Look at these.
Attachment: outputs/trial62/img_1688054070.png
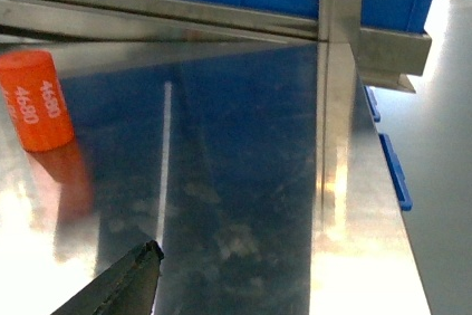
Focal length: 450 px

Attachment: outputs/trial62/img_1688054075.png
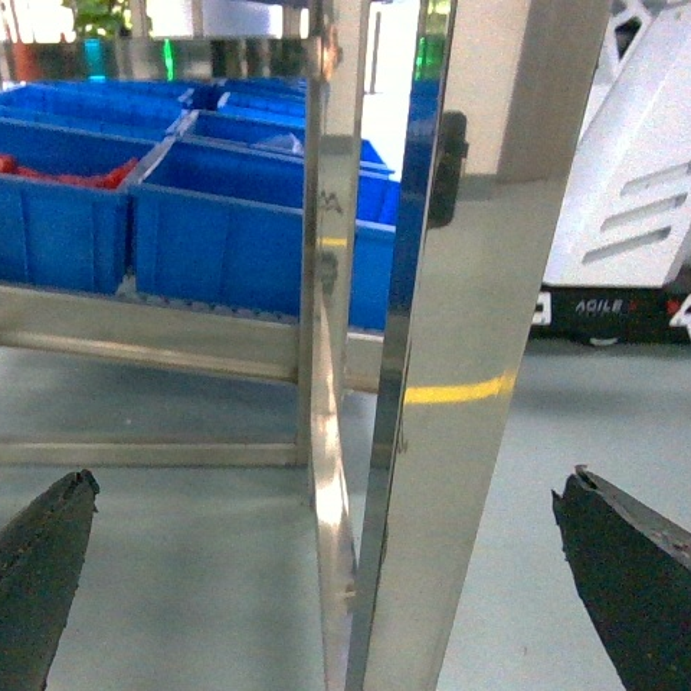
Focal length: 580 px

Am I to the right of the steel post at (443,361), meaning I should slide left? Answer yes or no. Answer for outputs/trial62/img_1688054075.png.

no

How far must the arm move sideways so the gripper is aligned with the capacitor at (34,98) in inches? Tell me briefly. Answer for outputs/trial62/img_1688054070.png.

Roughly 9.6in left.

